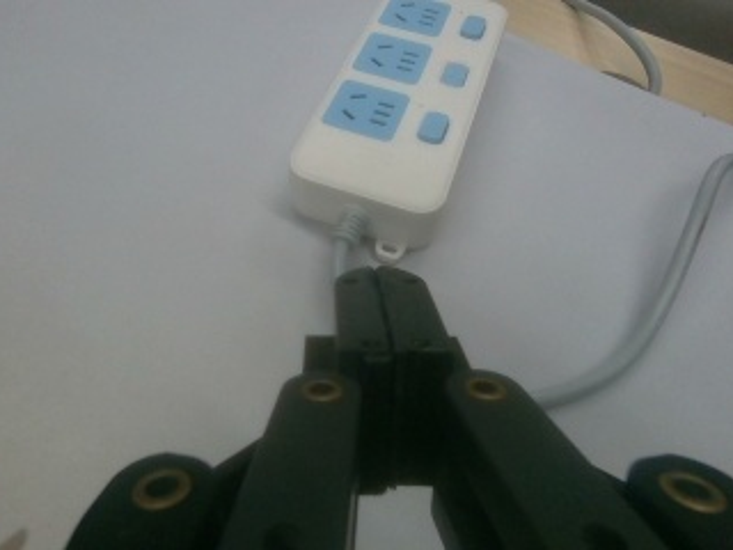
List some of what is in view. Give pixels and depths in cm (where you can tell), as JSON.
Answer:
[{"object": "grey cable", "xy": [340, 239]}, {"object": "white power strip", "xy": [397, 113], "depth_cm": 23.6}]

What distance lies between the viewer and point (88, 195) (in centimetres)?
23.3

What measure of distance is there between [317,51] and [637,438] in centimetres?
26.2

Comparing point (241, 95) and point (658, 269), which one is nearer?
point (658, 269)

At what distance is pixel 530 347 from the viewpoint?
8.35 inches

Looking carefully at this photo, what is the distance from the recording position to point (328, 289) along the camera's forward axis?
0.218 meters

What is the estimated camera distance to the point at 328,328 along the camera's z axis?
0.208 meters

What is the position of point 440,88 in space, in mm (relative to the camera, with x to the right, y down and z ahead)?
(36, -92, 249)

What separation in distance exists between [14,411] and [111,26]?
9.59 inches

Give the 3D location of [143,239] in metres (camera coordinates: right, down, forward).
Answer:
(-0.103, -0.016, 0.223)

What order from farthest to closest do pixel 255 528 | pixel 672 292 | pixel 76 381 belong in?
pixel 672 292
pixel 76 381
pixel 255 528

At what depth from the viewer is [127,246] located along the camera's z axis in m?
0.220

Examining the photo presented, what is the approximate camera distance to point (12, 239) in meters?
0.217

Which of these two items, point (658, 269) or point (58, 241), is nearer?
point (58, 241)

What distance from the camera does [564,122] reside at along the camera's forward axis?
286 millimetres

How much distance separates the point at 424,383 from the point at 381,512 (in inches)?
4.45

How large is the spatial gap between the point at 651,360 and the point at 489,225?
8.9 centimetres

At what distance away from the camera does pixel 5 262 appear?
0.693 ft
